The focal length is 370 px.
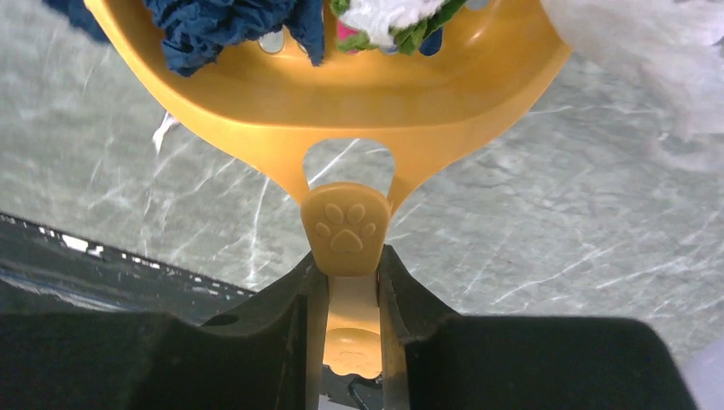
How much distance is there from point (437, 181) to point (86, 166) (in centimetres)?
26.4

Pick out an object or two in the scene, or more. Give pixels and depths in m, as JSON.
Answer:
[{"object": "yellow scoop", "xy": [341, 93], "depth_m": 0.098}]

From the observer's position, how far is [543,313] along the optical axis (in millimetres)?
377

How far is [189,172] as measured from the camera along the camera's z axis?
0.913 ft

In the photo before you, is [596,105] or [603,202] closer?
[596,105]

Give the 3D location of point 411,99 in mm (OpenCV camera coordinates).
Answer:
(11, -27, 95)

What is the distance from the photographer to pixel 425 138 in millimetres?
89

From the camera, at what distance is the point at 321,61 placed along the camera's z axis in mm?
98

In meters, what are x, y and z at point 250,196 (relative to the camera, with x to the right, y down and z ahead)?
(-0.093, -0.006, 0.291)

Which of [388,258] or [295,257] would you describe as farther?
[295,257]

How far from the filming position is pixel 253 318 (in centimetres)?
7.4

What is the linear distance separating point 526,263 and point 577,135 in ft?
0.409

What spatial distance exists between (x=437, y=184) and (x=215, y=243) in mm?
191

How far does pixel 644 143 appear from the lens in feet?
0.930

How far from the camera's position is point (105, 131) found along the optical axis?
25.9cm

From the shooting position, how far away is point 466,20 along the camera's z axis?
0.312 feet

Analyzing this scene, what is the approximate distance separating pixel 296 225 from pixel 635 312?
36.1cm

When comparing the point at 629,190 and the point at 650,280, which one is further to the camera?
the point at 650,280
